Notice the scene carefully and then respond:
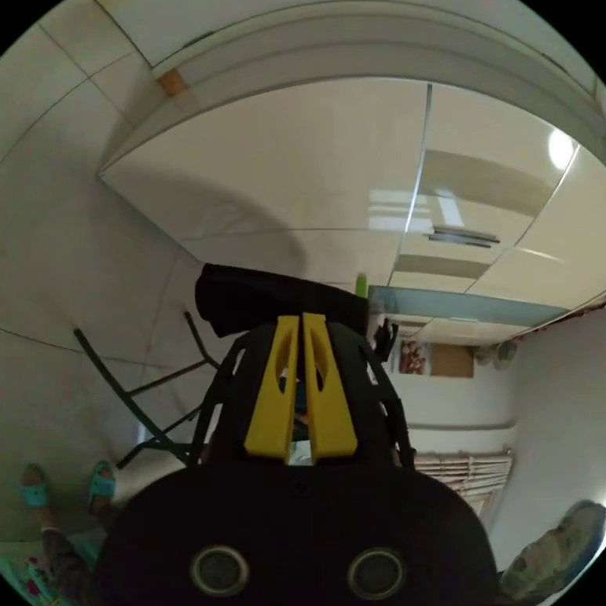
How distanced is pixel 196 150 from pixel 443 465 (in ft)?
12.591

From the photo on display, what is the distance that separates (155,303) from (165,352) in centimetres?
31.8

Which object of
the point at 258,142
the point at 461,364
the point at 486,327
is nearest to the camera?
the point at 258,142

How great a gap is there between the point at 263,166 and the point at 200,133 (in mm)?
218

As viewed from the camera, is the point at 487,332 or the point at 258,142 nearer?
the point at 258,142

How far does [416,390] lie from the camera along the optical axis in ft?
9.490

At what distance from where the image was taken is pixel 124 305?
87.2 cm

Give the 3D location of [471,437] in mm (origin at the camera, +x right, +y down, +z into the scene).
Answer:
(2543, 1915, 2327)

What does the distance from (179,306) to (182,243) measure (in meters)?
0.400

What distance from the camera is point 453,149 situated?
1.392ft

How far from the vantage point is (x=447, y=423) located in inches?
101.18

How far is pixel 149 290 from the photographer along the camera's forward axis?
102.8 cm

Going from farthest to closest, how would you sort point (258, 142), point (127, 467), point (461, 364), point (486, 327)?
point (461, 364), point (486, 327), point (127, 467), point (258, 142)

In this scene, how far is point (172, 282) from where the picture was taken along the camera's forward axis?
1.194 meters

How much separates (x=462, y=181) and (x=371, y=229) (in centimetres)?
40.2

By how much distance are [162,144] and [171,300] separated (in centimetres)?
92.9

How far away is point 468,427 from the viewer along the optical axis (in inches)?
96.43

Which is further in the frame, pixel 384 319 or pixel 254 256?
pixel 384 319

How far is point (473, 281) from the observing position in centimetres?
106.2

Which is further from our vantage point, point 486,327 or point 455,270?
point 486,327

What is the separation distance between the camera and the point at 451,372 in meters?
2.823

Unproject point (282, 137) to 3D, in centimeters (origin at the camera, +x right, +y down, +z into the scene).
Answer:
(-4.9, -45.0, 50.7)

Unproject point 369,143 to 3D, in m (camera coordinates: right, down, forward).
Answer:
(0.179, -0.422, 0.487)
